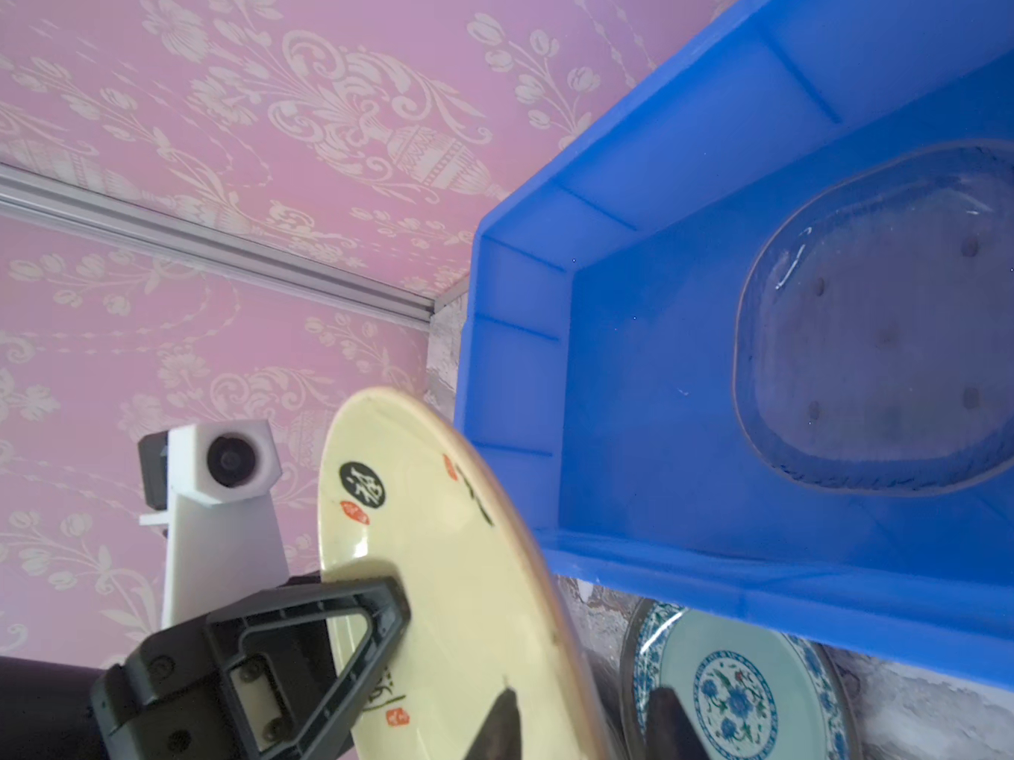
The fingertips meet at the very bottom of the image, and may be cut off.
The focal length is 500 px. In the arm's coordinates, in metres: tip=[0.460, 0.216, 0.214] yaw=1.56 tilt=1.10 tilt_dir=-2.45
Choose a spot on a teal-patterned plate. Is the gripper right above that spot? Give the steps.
Teal-patterned plate: at (753, 682)
Going straight down, the gripper lands at: (943, 652)
Gap right in the picture ≈ -0.094 m
Gap up in the picture ≈ -0.022 m
Picture right, in the arm's axes = (cos(yaw), sin(yaw)) = (cos(1.56), sin(1.56)) = (0.011, 1.000)
Picture up, in the arm's axes = (-sin(yaw), cos(yaw)) = (-1.000, 0.011)
Move = gap right × picture right + gap up × picture up = -0.094 × (0.011, 1.000) + (-0.022) × (-1.000, 0.011) = (0.021, -0.094) m
Target = tip + move = (0.460, 0.216) + (0.021, -0.094) = (0.481, 0.122) m
Length of the move = √(0.021² + (-0.094)²) = 0.096 m
Lined up (within 0.02 m)? 0.096 ≥ 0.02, so no
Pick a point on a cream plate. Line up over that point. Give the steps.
Cream plate: at (421, 518)
Going straight down, the gripper lands at: (943, 652)
Gap right in the picture ≈ -0.067 m
Gap up in the picture ≈ 0.041 m
Picture right, in the arm's axes = (cos(yaw), sin(yaw)) = (cos(1.56), sin(1.56)) = (0.011, 1.000)
Picture up, in the arm's axes = (-sin(yaw), cos(yaw)) = (-1.000, 0.011)
Move = gap right × picture right + gap up × picture up = -0.067 × (0.011, 1.000) + 0.041 × (-1.000, 0.011) = (-0.042, -0.067) m
Target = tip + move = (0.460, 0.216) + (-0.042, -0.067) = (0.418, 0.149) m
Length of the move = √((-0.042)² + (-0.067)²) = 0.079 m
Lined up to begin with (within 0.02 m)? 0.079 ≥ 0.02, so no
